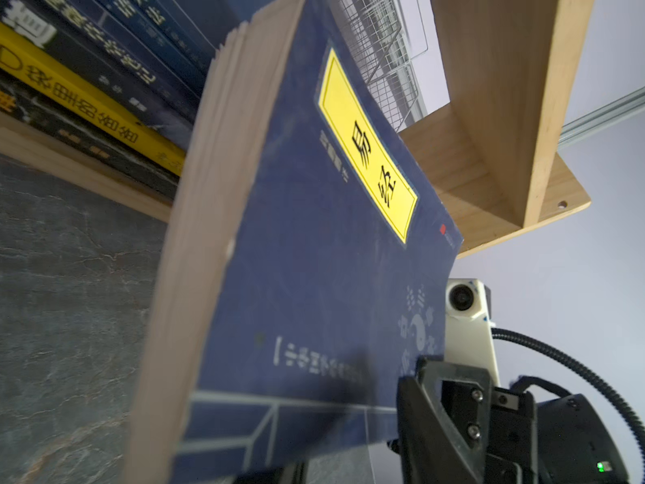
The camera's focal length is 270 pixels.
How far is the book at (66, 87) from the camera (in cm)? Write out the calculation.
True size ≈ 1.3 cm
Opposite edges: (57, 102), (75, 75)
Size in the image = √((75 - 57)² + (102 - 75)²) = 32 px
Distance from the camera = focal length · true size / size in the image = 270 · 1.3 / 32 = 11.0 cm
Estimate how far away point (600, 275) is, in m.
0.631
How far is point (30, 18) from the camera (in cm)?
9.1
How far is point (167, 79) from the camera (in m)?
0.118
